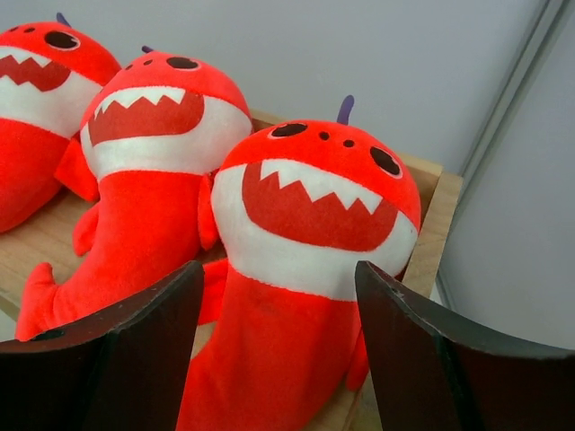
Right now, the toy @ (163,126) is 11.6 centimetres from the gripper tips.
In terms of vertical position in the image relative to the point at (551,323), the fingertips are further up.
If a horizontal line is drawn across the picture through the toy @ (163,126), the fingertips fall below it.
